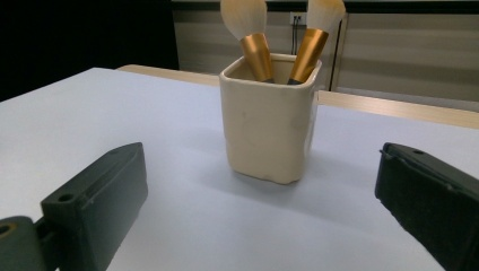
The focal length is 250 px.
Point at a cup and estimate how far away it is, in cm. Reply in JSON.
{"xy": [268, 110], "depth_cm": 20.1}
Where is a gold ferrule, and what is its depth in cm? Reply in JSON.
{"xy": [254, 47], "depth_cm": 23.6}
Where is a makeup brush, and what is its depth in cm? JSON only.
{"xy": [243, 12], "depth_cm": 22.4}
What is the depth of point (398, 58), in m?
1.246
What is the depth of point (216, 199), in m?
0.240
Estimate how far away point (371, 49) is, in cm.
127.5
